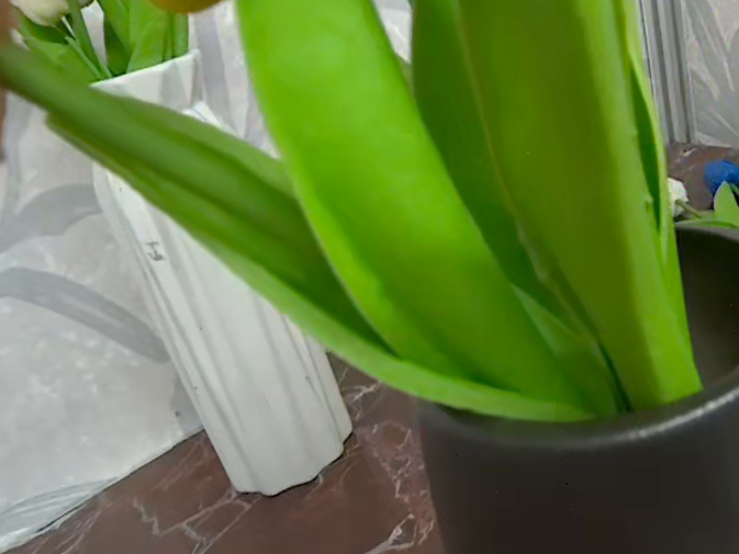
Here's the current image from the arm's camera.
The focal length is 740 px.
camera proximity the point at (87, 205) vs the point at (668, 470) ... The point at (668, 470)
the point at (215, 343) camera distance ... 449 mm
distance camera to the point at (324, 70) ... 95 mm
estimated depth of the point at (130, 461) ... 616 mm
